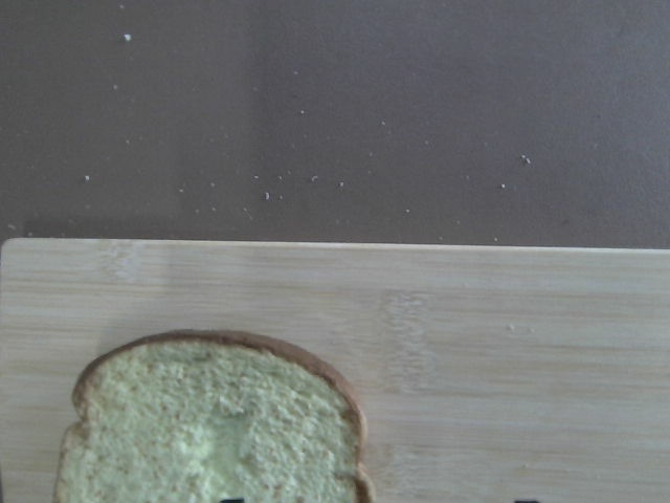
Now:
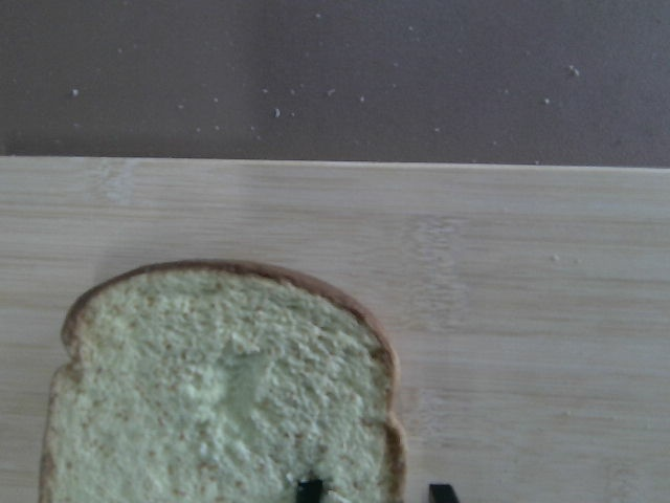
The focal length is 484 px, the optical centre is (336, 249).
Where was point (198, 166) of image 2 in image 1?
[196, 247]
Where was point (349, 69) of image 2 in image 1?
[329, 158]
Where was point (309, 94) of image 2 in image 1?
[295, 180]
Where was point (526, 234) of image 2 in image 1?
[485, 306]
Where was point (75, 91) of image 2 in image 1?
[87, 177]
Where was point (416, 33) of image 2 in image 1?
[388, 127]
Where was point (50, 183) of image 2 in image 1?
[65, 263]
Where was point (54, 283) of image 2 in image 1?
[68, 352]
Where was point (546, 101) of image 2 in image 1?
[503, 185]
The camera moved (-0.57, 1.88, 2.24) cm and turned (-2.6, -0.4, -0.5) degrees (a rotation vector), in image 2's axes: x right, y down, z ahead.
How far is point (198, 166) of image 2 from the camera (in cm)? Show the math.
In image 1: (196, 247)
Lens distortion: small
Corrected for the turn = (196, 247) rotated by (2.6, 0.4, 0.5) degrees = (200, 224)
Shift in y = 224 - 166 = 58 px
Pixels from centre = 224 - 249 = -25 px
Depth = (focal length · move down - pixels from centre · move ahead) / shift = (484 · 1.88 - (-25) · 2.24) / 58 = (909.92 - (-56)) / 58 = 965.92 / 58 = 16.7 cm
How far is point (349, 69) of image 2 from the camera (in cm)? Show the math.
In image 1: (329, 158)
Lens distortion: small
Corrected for the turn = (329, 158) rotated by (2.6, 0.4, 0.5) degrees = (333, 135)
Shift in y = 135 - 69 = 66 px
Pixels from centre = 135 - 249 = -114 px
Depth = (focal length · move down - pixels from centre · move ahead) / shift = (484 · 1.88 - (-114) · 2.24) / 66 = (909.92 - (-255.36)) / 66 = 1165.28 / 66 = 17.7 cm
